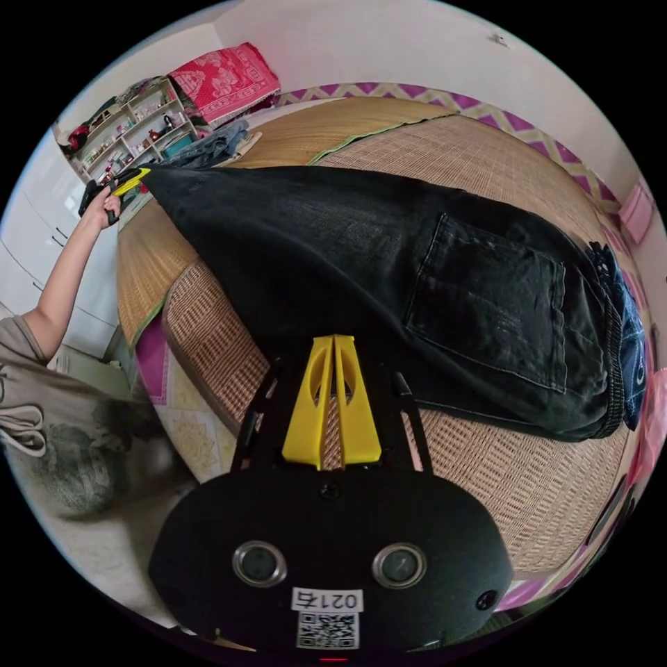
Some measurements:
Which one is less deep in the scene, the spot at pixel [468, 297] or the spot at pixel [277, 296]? the spot at pixel [468, 297]
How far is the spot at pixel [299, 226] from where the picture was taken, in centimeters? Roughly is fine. about 34 cm
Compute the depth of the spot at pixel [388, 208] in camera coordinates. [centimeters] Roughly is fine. about 34 cm
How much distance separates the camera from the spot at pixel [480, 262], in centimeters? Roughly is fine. about 27 cm
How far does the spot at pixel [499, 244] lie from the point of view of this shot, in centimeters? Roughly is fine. about 28 cm
